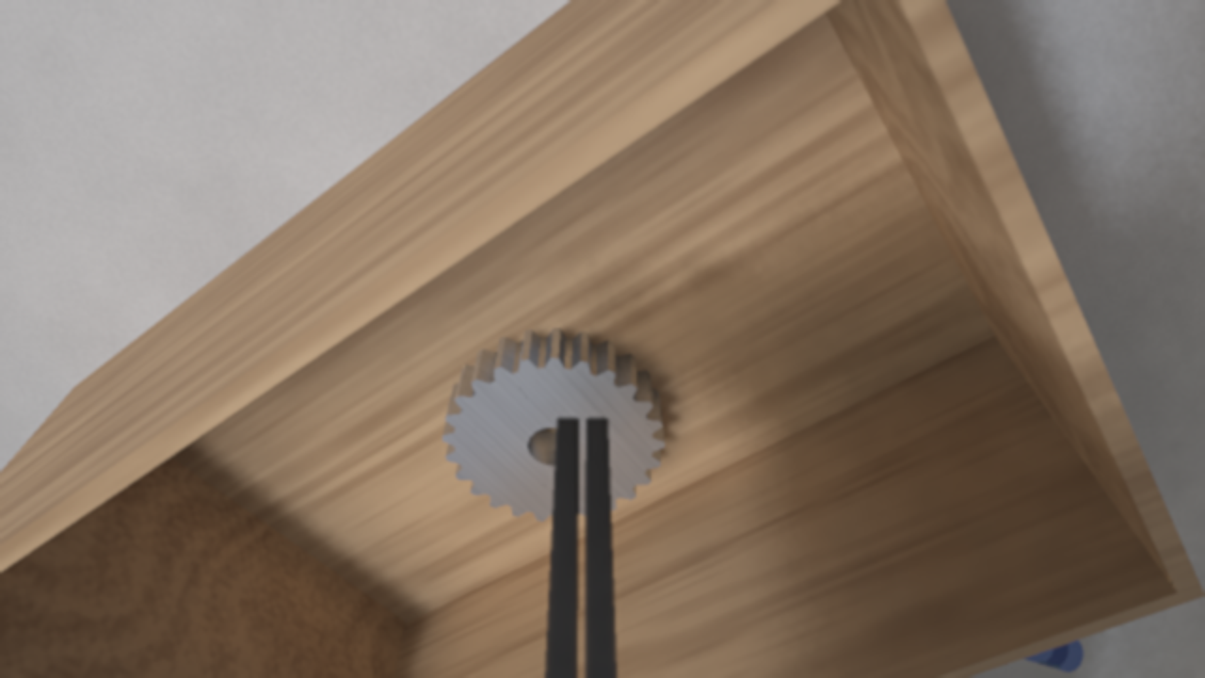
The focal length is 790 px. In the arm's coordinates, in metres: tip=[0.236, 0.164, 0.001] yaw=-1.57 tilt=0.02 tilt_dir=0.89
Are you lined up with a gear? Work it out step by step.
Gear: pixel (531, 402)
Spot straight below the gripper: (587, 269)
Error right in the image: about -0.011 m
Error up in the image: about -0.025 m
Image right, in the arm's axes = (cos(yaw), sin(yaw)) = (cos(-1.57), sin(-1.57)) = (0.001, -1.000)
Image up, in the arm's axes = (-sin(yaw), cos(yaw)) = (1.000, 0.001)
Move = error right * image right + error up * image up = -0.011 * (0.001, -1.000) + (-0.025) * (1.000, 0.001) = (-0.025, 0.011) m
New position = tip + move = (0.236, 0.164) + (-0.025, 0.011) = (0.211, 0.175) m
Distance to move = sqrt((-0.025)^2 + 0.011^2) = 0.027 m
Lined up (within 0.02 m)? 0.027 >= 0.02, so no
